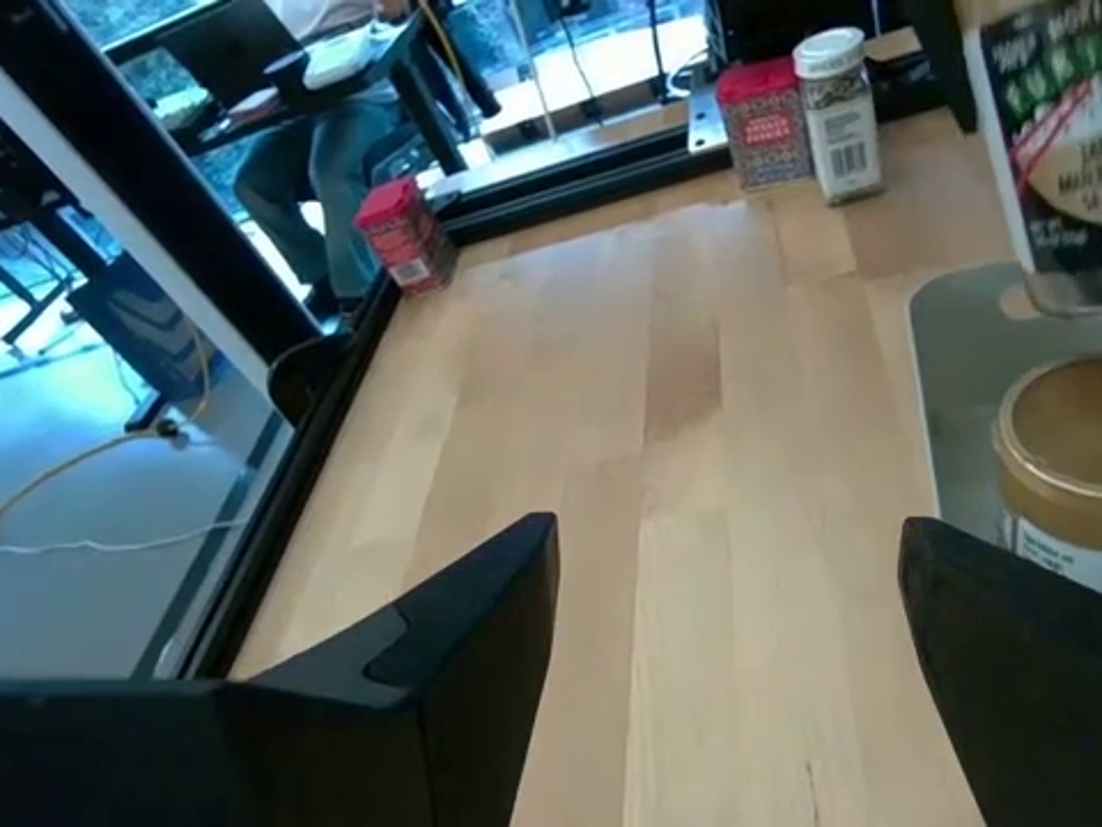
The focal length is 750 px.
Input: Quick question, how long is the small red boxy container at pixel [398, 228]? Report lengths in centimetres.
Output: 9.4 centimeters
Input: Find the true width of the small red boxy container at pixel [398, 228]. Report lengths in centimetres.
Output: 5.9 centimeters
Input: how far away is the small red boxy container at pixel [398, 228] from the camera in this shot
Report lengths in centimetres.
Output: 61.2 centimeters
Input: Say the depth of the white-capped jar at pixel [832, 53]. Report lengths in centimetres.
Output: 46.3 centimeters
